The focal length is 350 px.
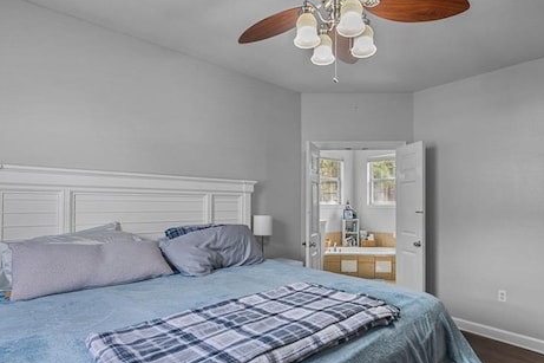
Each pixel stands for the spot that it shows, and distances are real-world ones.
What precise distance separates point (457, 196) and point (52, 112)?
3652 mm

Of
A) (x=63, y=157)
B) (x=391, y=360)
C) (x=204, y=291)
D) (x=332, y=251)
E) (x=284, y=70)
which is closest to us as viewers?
(x=391, y=360)

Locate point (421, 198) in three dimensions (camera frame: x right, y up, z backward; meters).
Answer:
(1.60, -0.18, -3.59)

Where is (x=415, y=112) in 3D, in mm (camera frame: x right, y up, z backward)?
(1697, 798, -4025)

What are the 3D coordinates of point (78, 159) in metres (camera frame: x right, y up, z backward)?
(-1.35, 0.15, -2.62)

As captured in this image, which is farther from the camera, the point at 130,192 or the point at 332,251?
the point at 332,251

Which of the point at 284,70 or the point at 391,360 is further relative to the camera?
the point at 284,70

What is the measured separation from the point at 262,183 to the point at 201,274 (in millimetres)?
1572

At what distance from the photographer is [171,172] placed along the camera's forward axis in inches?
120

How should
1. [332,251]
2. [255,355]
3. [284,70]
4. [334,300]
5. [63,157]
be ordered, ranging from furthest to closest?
1. [332,251]
2. [284,70]
3. [63,157]
4. [334,300]
5. [255,355]

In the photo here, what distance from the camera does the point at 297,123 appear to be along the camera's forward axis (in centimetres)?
403

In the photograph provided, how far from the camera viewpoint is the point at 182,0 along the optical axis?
239 centimetres

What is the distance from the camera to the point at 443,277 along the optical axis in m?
3.65

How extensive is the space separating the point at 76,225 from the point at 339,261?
4081 mm

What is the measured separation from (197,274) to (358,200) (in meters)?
4.84

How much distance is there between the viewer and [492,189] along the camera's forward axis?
3.28m

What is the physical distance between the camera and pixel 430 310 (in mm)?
1614

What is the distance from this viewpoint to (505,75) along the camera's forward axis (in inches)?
127

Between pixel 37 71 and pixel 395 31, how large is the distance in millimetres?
2511

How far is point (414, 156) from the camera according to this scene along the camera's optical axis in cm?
371

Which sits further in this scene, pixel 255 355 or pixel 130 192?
pixel 130 192

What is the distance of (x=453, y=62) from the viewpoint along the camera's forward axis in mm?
3148

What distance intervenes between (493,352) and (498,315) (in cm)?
44
